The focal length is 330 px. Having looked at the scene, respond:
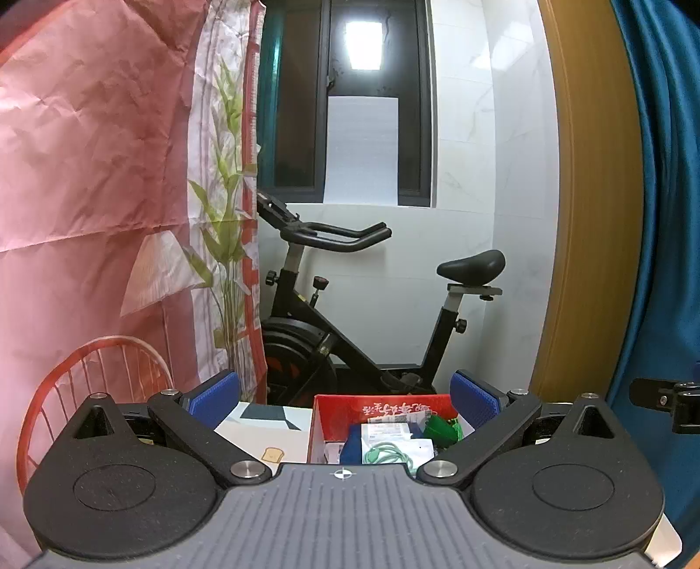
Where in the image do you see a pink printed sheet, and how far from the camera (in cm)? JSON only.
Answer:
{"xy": [87, 197], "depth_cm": 31.5}

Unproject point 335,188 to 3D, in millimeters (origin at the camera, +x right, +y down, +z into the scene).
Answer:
(-40, -485, 1439)

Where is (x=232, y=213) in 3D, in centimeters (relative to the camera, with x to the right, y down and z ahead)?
(-28.9, -21.2, 79.4)

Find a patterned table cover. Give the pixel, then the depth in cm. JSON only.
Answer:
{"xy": [262, 431], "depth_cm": 66.6}

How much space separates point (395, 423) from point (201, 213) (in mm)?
592

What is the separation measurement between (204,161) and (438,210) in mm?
971

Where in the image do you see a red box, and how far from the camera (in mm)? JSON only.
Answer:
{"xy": [380, 405], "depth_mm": 603}

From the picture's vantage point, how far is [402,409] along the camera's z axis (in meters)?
0.60

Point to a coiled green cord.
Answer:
(389, 453)

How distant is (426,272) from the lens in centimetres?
136.1

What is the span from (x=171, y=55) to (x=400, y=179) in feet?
3.79

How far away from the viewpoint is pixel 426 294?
1.38 metres

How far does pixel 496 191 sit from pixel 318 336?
945 mm

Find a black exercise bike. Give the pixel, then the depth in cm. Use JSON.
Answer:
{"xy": [345, 347], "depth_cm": 117.3}

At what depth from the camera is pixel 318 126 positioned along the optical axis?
139.0 centimetres

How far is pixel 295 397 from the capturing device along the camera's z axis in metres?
1.19

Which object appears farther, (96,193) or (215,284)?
(215,284)

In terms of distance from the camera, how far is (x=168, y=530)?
0.125 feet

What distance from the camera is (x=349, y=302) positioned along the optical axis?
141.2 cm

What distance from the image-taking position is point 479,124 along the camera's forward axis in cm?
118.0

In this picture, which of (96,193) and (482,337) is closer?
(96,193)

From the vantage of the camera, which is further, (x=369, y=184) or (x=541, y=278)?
(x=369, y=184)
